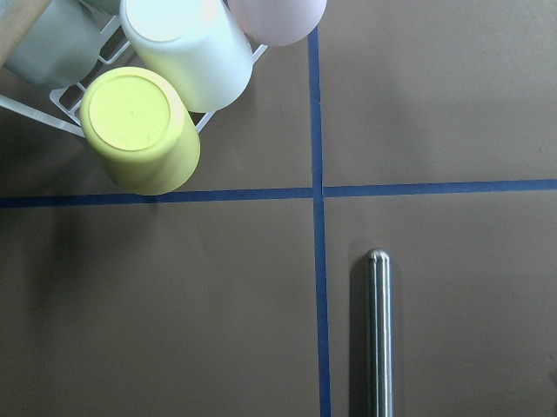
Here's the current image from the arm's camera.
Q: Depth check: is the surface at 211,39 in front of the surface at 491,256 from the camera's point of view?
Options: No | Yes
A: Yes
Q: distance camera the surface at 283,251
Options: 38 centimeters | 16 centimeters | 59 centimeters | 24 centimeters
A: 38 centimeters
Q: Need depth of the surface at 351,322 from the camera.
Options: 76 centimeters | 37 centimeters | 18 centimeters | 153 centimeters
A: 37 centimeters
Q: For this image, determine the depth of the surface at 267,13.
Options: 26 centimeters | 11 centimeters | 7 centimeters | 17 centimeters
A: 26 centimeters
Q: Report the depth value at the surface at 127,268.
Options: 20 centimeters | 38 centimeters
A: 38 centimeters
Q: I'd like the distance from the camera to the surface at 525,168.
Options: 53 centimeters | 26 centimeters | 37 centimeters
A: 37 centimeters
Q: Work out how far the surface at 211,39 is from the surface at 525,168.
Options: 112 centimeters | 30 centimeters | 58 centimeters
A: 30 centimeters
